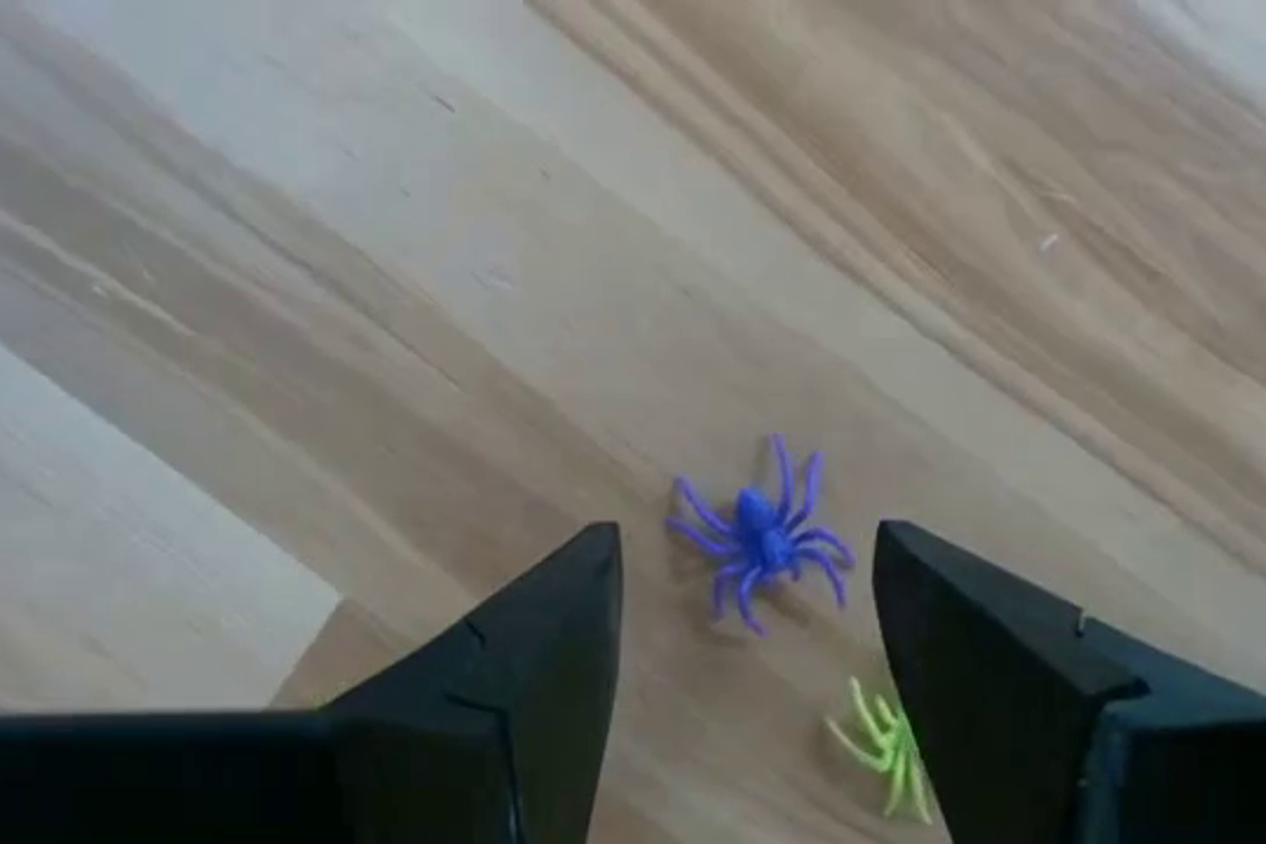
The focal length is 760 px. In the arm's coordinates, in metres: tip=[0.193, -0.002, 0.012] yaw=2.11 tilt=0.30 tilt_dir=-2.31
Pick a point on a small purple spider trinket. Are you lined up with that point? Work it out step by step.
Small purple spider trinket: at (758, 547)
Going straight down, the gripper lands at: (758, 515)
Gap right in the image ≈ 0.000 m
Gap up in the image ≈ -0.006 m
Image right, in the arm's axes = (cos(yaw), sin(yaw)) = (cos(2.11), sin(2.11)) = (-0.513, 0.858)
Image up, in the arm's axes = (-sin(yaw), cos(yaw)) = (-0.858, -0.513)
Move = gap right × image right + gap up × image up = 0.000 × (-0.513, 0.858) + (-0.006) × (-0.858, -0.513) = (0.005, 0.003) m
Target = tip + move = (0.193, -0.002) + (0.005, 0.003) = (0.198, 0.001) m
Length of the move = √(0.005² + 0.003²) = 0.006 m
Lined up (within 0.02 m)? 0.006 < 0.02, so yes
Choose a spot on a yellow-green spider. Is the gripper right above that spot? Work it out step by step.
Yellow-green spider: at (894, 760)
Going straight down, the gripper lands at: (758, 515)
Gap right in the image ≈ 0.026 m
Gap up in the image ≈ -0.046 m
Image right, in the arm's axes = (cos(yaw), sin(yaw)) = (cos(2.11), sin(2.11)) = (-0.513, 0.858)
Image up, in the arm's axes = (-sin(yaw), cos(yaw)) = (-0.858, -0.513)
Move = gap right × image right + gap up × image up = 0.026 × (-0.513, 0.858) + (-0.046) × (-0.858, -0.513) = (0.026, 0.046) m
Target = tip + move = (0.193, -0.002) + (0.026, 0.046) = (0.219, 0.044) m
Length of the move = √(0.026² + 0.046²) = 0.053 m
Lined up (within 0.02 m)? 0.053 ≥ 0.02, so no
